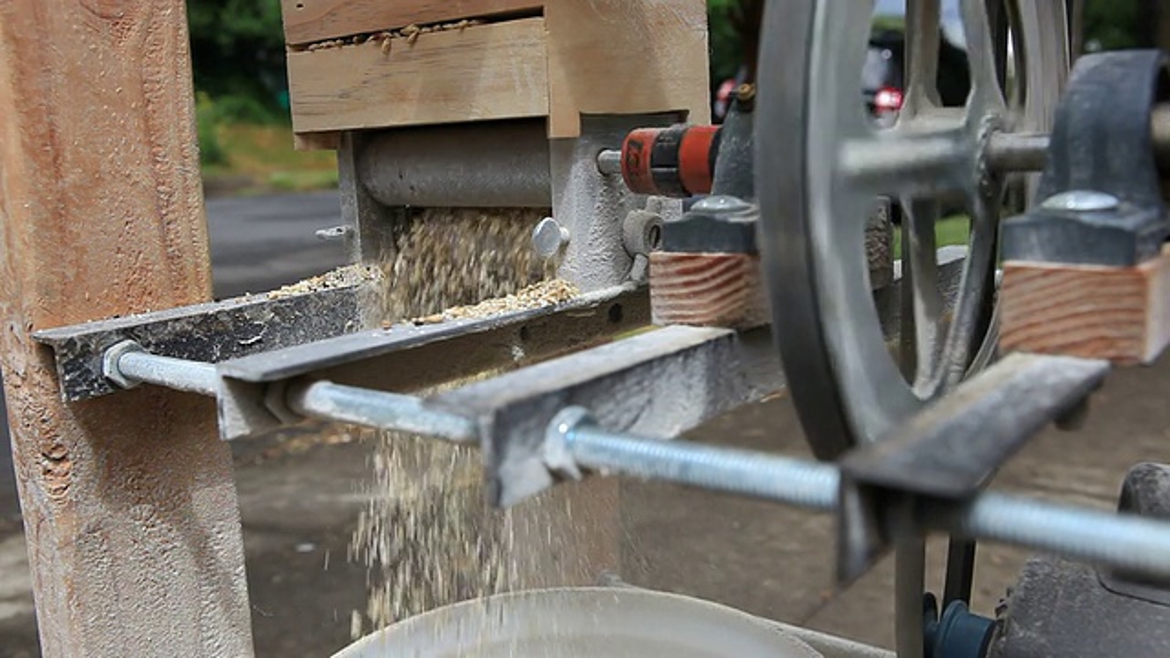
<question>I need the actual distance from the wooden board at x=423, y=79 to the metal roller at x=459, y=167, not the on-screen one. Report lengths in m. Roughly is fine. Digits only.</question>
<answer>0.07</answer>
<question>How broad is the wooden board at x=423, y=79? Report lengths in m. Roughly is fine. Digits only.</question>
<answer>0.06</answer>
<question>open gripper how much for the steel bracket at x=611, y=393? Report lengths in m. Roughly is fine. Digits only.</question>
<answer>0.04</answer>
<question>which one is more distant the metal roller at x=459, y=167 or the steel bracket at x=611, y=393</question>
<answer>metal roller</answer>
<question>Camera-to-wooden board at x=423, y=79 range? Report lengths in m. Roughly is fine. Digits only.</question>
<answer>1.18</answer>
